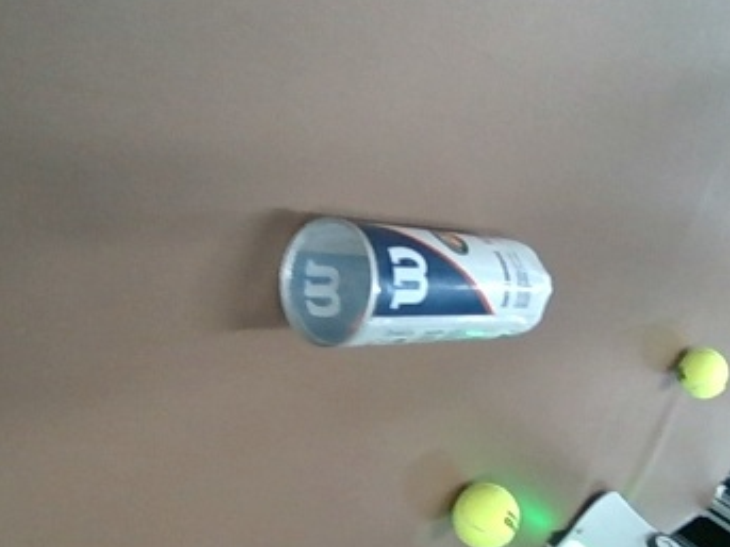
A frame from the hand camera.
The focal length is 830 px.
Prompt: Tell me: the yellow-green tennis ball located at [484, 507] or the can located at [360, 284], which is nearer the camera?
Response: The can

